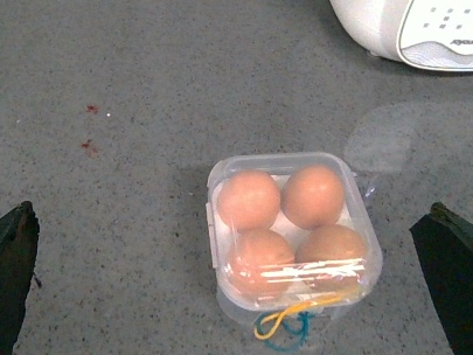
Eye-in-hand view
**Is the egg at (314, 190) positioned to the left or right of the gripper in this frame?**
right

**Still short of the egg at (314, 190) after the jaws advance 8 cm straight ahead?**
yes

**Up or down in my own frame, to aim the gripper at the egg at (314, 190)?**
down

